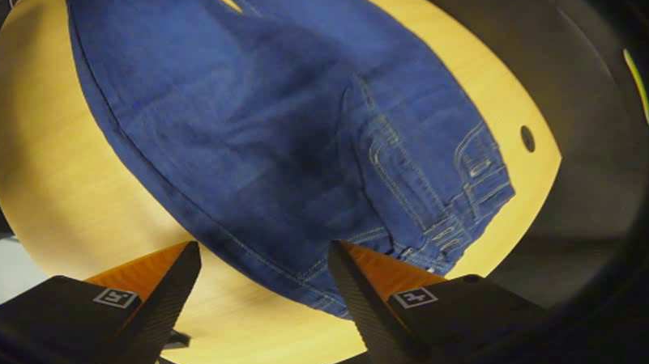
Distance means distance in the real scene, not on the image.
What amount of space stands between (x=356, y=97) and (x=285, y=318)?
22.5 centimetres

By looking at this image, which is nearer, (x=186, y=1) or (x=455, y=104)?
(x=186, y=1)

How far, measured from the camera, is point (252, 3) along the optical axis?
19.8cm

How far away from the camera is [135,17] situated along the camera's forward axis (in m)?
0.154

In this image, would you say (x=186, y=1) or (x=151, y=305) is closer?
(x=151, y=305)

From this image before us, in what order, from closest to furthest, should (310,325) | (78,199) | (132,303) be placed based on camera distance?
1. (132,303)
2. (78,199)
3. (310,325)

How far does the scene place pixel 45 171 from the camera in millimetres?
128

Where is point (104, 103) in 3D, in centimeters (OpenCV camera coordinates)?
(-18.0, -7.1, 14.8)

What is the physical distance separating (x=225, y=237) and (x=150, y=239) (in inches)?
2.40

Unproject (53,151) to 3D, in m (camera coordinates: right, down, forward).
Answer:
(-0.234, -0.020, 0.131)

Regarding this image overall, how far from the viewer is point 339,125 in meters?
0.212

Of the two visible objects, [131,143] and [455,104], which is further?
[455,104]

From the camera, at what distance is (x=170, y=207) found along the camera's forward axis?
16.4 cm

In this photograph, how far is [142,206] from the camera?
160 mm

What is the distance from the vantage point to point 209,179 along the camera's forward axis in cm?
17.5

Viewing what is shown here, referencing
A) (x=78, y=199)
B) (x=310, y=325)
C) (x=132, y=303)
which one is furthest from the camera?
(x=310, y=325)

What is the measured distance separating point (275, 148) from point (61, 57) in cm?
25.9

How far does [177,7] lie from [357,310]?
31.1cm

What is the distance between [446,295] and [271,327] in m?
0.166

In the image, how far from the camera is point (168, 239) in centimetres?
16.5

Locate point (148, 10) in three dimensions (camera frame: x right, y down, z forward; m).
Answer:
(-0.168, -0.195, 0.159)

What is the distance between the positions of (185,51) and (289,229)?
193mm

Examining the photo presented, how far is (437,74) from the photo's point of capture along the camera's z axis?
257 millimetres
